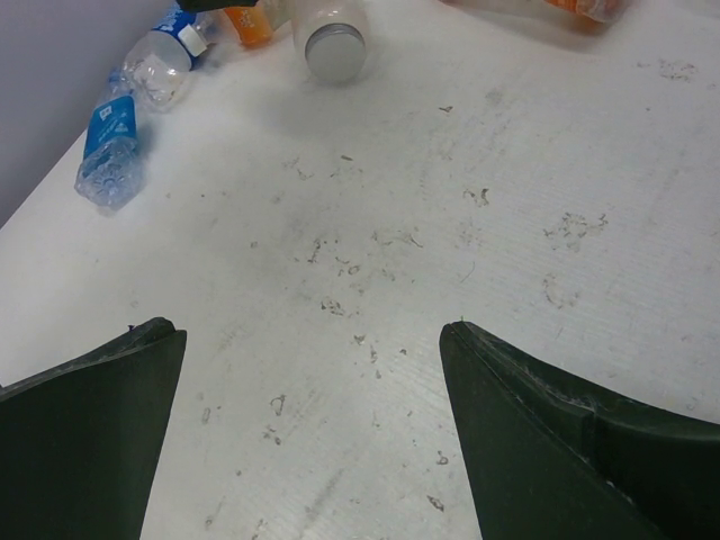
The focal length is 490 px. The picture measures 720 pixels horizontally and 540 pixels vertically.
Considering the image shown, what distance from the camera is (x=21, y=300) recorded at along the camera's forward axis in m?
0.49

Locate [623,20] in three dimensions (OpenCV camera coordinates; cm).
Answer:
(20.5, -19.4, 39.4)

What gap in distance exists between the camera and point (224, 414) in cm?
34.8

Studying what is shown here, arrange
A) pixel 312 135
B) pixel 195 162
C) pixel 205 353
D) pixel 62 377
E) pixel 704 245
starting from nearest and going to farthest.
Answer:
pixel 62 377
pixel 704 245
pixel 205 353
pixel 312 135
pixel 195 162

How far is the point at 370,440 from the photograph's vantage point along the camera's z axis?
30.6 centimetres

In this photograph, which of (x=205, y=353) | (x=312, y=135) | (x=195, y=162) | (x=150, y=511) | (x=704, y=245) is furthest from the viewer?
(x=195, y=162)

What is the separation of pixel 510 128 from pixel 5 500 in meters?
0.39

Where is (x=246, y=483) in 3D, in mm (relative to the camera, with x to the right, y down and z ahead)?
(-75, 141, 318)

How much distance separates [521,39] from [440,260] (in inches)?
8.48

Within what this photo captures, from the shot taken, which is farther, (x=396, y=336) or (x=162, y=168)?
(x=162, y=168)

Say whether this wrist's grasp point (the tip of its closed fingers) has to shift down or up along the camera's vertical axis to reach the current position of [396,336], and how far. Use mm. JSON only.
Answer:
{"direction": "down", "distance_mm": 27}

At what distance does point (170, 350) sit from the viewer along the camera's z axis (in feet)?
0.44

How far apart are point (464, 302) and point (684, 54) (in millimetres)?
239

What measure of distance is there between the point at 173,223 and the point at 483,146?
0.953 ft

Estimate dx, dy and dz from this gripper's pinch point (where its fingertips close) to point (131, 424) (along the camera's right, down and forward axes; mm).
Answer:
(-37, 17, -42)

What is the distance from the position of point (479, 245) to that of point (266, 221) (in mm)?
184

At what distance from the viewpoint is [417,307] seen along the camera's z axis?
1.106 feet

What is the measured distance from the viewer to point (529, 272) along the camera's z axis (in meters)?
0.32

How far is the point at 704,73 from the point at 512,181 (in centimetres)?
14.5

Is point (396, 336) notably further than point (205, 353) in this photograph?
No

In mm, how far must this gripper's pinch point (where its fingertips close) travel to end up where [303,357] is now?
206

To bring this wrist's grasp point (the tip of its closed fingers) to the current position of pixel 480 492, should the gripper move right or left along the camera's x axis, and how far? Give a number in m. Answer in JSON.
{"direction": "right", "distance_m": 0.044}

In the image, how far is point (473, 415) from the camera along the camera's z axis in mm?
124

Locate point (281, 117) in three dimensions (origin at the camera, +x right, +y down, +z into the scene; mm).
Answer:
(-78, -151, 480)

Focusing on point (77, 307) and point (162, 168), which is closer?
point (77, 307)

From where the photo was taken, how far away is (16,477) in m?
0.07

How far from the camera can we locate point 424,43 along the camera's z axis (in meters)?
0.46
